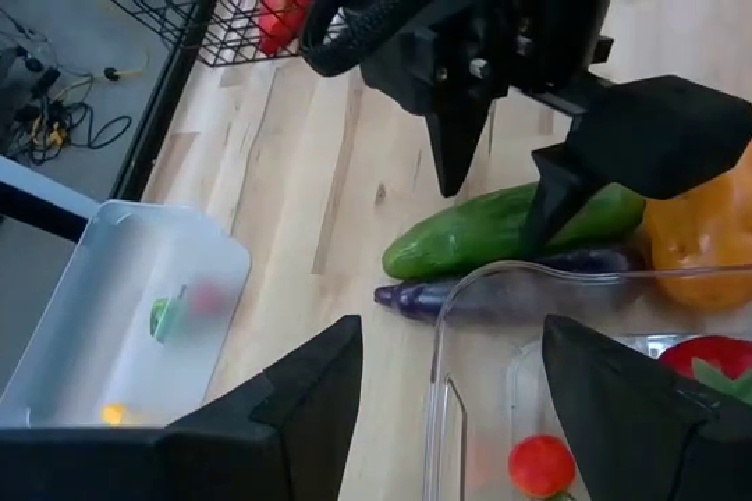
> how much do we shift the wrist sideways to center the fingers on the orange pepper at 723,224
Right: 13.4 cm.
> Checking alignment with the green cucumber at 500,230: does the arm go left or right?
Right.
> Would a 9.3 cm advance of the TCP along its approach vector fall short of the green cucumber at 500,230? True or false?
True.
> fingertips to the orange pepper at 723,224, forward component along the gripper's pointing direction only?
Around 10.4 cm.
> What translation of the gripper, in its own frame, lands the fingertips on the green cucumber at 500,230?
Right: 4.2 cm, down: 2.4 cm, forward: 16.4 cm.
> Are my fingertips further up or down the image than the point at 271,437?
Up.
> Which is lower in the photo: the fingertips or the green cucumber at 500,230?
The fingertips.
